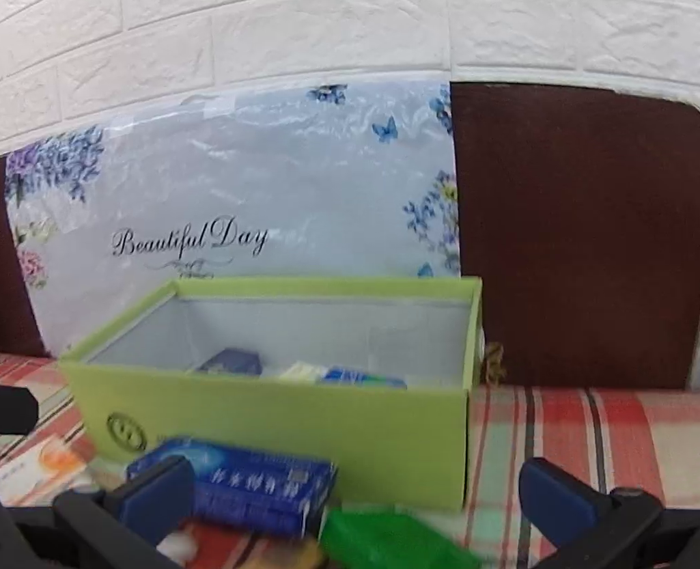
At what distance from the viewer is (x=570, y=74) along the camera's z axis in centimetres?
34.0

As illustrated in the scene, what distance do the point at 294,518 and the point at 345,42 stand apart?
1.126 feet

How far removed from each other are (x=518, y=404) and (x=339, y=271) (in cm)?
17.7

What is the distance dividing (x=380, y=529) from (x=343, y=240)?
0.766 feet

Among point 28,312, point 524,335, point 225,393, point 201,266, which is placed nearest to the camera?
point 225,393

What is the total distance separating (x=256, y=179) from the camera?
40.5 centimetres

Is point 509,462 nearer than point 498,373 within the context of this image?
Yes

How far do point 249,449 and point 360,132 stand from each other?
23.9 centimetres

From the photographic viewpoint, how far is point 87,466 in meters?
0.31

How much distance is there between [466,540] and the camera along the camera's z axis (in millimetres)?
253

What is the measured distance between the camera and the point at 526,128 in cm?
34.3

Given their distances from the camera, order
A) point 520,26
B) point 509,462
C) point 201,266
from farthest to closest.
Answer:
point 201,266, point 520,26, point 509,462

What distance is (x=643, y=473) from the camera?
0.27 meters

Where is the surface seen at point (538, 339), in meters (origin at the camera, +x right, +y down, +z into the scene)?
(0.152, 0.043, 0.388)

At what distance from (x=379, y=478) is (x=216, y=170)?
280mm

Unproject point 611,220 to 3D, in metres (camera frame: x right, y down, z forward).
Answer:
(0.196, -0.052, 0.345)

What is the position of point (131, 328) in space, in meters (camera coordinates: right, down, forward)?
(-0.179, 0.033, 0.388)

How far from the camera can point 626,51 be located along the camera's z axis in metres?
0.32

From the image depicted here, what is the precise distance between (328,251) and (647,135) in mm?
267

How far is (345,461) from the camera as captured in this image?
271 millimetres

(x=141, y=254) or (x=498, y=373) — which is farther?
(x=141, y=254)

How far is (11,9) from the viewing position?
0.43 m

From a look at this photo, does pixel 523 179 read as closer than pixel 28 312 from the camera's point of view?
Yes
